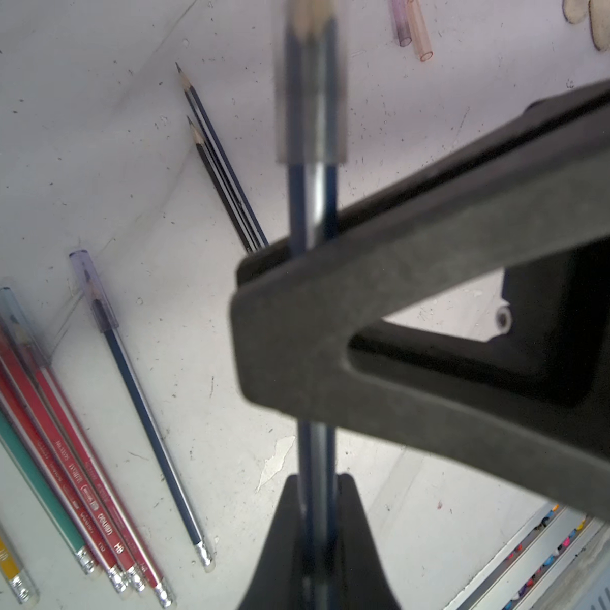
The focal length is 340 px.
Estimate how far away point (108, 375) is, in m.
0.21
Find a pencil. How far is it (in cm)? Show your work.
Position in the image: (85, 272)
Opposite edges: (76, 251), (210, 570)
Size in the image = √((210 - 76)² + (570 - 251)²) = 346 px
Real size ≈ 20.1 cm
Distance from the camera = focal length × real size / size in the image = 340 × 20.1 / 346 = 19.8 cm
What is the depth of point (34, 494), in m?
0.19
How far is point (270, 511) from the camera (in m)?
0.23
